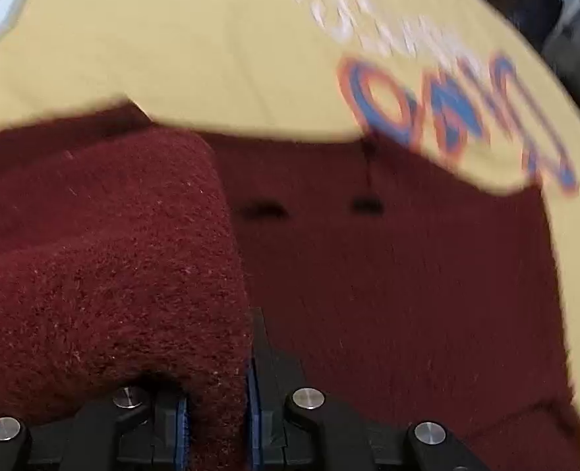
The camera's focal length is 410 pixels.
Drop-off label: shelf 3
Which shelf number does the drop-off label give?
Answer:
The label gives shelf 3.
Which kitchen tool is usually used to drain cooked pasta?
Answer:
A colander.
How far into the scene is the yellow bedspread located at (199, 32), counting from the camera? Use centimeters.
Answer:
29.6
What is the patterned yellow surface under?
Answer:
The dark red cloth.
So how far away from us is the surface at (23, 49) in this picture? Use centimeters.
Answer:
23.0
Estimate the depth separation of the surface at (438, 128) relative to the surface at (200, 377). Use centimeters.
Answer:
26.2
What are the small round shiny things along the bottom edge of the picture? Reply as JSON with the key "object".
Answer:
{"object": "metal screw heads"}
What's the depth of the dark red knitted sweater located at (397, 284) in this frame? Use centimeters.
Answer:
23.7
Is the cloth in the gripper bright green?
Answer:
No, it's dark red.
